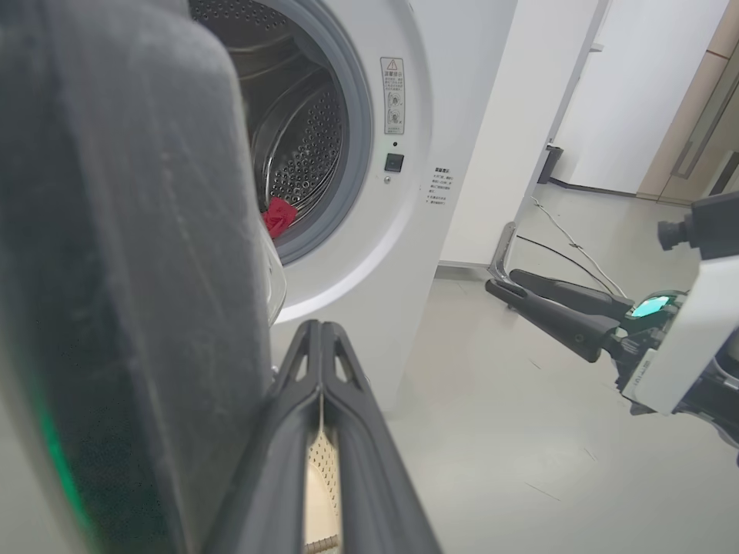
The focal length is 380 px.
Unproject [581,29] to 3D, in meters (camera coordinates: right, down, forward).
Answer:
(0.508, -0.594, 0.927)

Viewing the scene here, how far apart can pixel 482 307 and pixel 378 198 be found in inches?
31.05

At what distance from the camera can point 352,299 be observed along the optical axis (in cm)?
50.7

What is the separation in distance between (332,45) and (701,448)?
1.021m

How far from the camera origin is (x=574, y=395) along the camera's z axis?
2.899 ft

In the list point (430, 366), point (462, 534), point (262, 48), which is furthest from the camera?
point (430, 366)

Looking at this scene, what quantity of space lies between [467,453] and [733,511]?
0.474 m

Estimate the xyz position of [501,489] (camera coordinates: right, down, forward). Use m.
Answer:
(0.210, 0.344, 0.628)

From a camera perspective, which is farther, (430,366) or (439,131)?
(430,366)

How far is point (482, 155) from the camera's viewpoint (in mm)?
1050

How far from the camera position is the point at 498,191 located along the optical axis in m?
1.121

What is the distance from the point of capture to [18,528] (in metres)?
0.405

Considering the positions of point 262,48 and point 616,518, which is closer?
point 262,48

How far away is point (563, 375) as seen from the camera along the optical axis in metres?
0.941

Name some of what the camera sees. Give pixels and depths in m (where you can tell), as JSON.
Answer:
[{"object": "washing machine", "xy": [389, 231]}, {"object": "door", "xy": [277, 279]}, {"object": "clothes", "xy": [279, 216], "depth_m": 0.492}]

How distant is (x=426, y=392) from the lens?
0.793 meters

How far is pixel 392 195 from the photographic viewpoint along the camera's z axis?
18.18 inches

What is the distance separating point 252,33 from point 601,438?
90.4 centimetres
